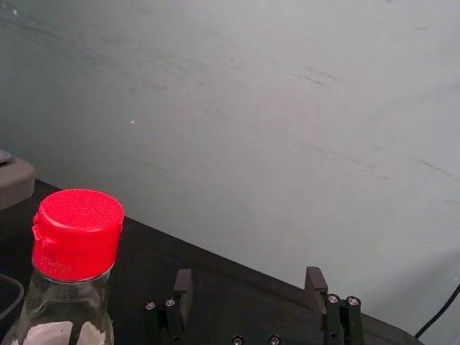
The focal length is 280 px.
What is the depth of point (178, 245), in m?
0.378
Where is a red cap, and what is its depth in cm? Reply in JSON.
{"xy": [77, 222], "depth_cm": 9.7}
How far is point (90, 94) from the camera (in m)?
0.662
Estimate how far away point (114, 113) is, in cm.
66.8
